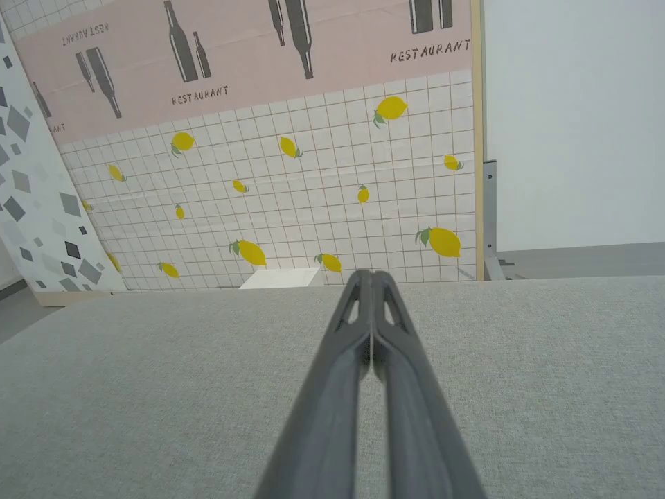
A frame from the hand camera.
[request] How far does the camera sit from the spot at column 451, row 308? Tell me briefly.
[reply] Estimated at 36.4 cm.
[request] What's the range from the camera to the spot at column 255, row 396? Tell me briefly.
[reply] Roughly 29.9 cm from the viewpoint.
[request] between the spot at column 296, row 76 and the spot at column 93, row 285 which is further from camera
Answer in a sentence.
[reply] It would be the spot at column 93, row 285.
